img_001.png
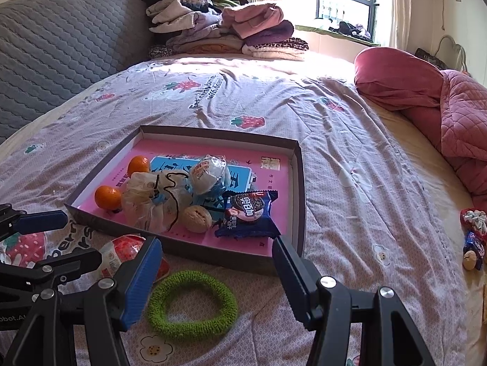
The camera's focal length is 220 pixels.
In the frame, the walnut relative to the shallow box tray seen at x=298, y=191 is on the left.
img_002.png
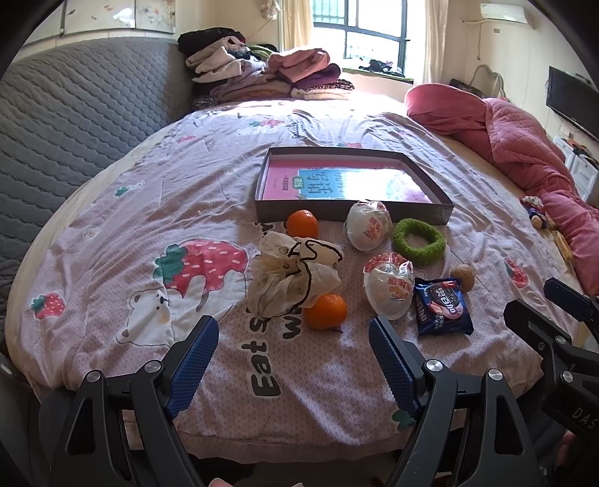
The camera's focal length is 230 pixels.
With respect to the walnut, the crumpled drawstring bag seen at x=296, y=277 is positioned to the left in the frame.
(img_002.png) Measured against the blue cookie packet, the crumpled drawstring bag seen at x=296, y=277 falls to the left in the image.
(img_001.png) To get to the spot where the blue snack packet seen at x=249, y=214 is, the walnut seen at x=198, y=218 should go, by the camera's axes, 5 centimetres right, 0 centimetres up and 0 centimetres back.
